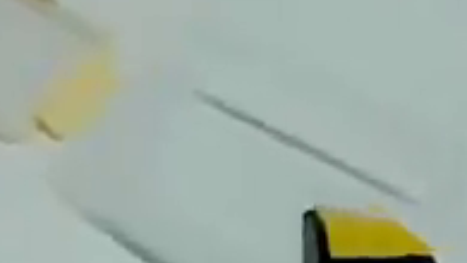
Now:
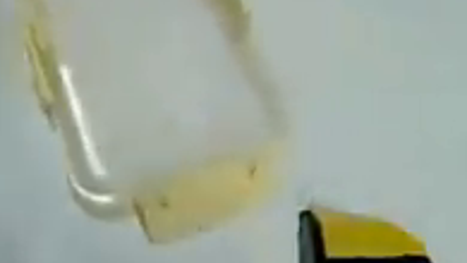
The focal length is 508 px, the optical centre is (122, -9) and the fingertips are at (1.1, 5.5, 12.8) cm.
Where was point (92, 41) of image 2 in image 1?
out of view
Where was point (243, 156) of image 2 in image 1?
[84, 72]
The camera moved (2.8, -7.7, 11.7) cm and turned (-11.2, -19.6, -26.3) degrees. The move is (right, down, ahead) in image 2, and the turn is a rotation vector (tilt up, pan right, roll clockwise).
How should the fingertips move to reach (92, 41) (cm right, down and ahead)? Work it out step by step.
In image 1: out of view, so can't triangulate
Depth by eye: about 26.1 cm
Right of the camera = (x - centre x) * depth / focal length = (92 - 122) * 26.1 / 508 = -1.5 cm
Down from the camera = (y - centre y) * depth / focal length = (41 - (-9)) * 26.1 / 508 = 2.6 cm
Offset = (right, down, depth) - fingertips = (-1.5, 2.6, 26.1) - (1.1, 5.5, 12.8) = (-2.6, -2.9, 13.3) cm
Would the fingertips close on that exact spot? no
